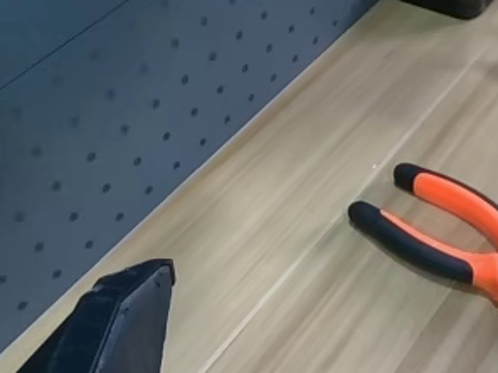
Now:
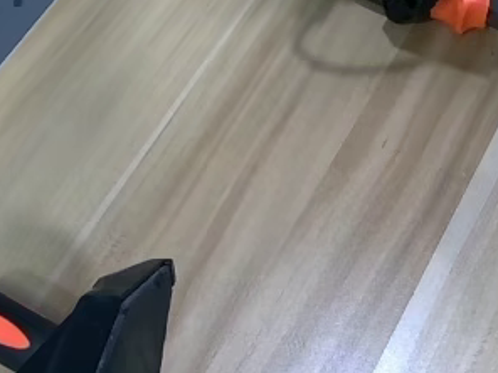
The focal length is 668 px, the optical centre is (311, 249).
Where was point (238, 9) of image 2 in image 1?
[305, 244]
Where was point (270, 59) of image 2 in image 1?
[329, 294]
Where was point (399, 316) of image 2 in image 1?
out of view
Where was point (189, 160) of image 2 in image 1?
out of view
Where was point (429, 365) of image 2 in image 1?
out of view
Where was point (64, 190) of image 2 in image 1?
out of view
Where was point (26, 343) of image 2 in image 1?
out of view
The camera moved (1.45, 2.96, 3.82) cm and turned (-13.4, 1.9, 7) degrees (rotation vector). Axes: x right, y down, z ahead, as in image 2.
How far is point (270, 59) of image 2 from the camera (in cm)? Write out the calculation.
Same point in image 1: (329, 294)
Lens distortion: small
Without the rotation = (329, 294) rotated by (13.4, -1.9, -7) degrees = (303, 136)
Shift in y = 136 - 59 = 77 px
Pixels from centre = 136 - 249 = -113 px
Depth = (focal length * move down - pixels from centre * move ahead) / shift = (668 * 2.96 - (-113) * 3.82) / 77 = (1977.28 - (-431.66)) / 77 = 2408.94 / 77 = 31.3 cm
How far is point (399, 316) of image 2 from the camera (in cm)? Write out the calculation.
Same point in image 1: out of view, so can't triangulate
Depth by eye: about 25.2 cm
